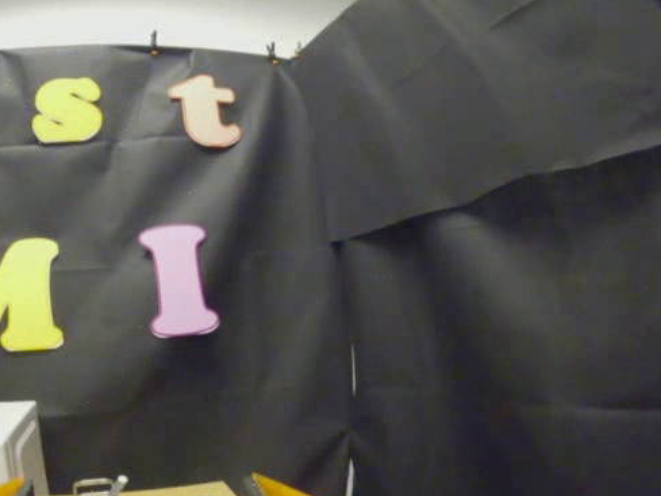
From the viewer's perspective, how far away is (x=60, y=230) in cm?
89.6

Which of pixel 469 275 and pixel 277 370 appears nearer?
pixel 469 275

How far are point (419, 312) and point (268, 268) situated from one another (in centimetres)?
40.8

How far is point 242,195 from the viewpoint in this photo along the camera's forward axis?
1104 millimetres

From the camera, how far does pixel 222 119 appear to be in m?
1.180

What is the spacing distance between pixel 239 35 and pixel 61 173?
862 mm

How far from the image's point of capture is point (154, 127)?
1.083 meters

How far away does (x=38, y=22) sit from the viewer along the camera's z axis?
3.489ft

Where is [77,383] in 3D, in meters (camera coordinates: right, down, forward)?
(-0.552, 0.346, 0.798)

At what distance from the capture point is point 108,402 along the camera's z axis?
0.820 meters

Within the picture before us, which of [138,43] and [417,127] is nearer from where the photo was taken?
[417,127]

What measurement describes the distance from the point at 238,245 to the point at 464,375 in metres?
0.642

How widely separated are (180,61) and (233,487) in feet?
4.579

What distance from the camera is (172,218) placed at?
1024mm

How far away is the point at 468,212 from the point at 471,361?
313 millimetres

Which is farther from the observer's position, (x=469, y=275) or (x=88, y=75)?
(x=88, y=75)

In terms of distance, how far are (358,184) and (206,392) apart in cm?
68.9

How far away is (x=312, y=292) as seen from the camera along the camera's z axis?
110.5 cm

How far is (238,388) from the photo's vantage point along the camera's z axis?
3.225ft

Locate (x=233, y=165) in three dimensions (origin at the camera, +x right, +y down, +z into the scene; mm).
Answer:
(-246, -251, 1127)

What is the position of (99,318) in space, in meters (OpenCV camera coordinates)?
(-0.525, 0.181, 0.872)
